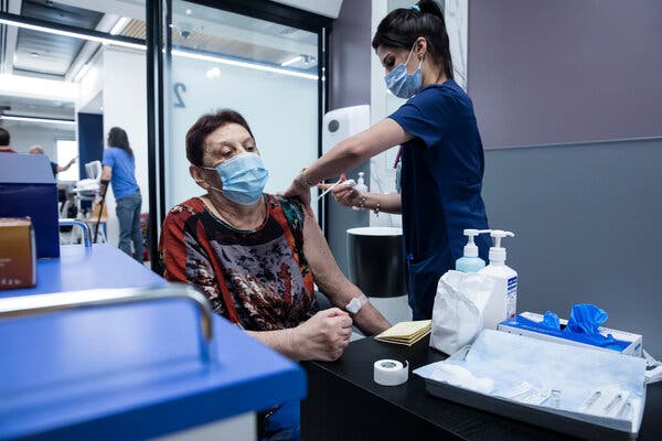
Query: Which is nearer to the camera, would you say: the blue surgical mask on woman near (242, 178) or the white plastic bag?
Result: The white plastic bag.
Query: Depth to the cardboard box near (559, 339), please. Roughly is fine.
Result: 1.0 meters.
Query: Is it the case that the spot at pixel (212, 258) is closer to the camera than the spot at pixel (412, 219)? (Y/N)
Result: Y.
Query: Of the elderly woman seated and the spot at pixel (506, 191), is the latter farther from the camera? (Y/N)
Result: Y.
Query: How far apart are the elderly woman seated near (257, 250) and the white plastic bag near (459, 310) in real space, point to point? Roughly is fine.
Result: 0.5 meters.
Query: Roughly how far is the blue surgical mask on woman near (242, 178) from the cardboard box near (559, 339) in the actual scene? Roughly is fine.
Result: 0.7 meters.
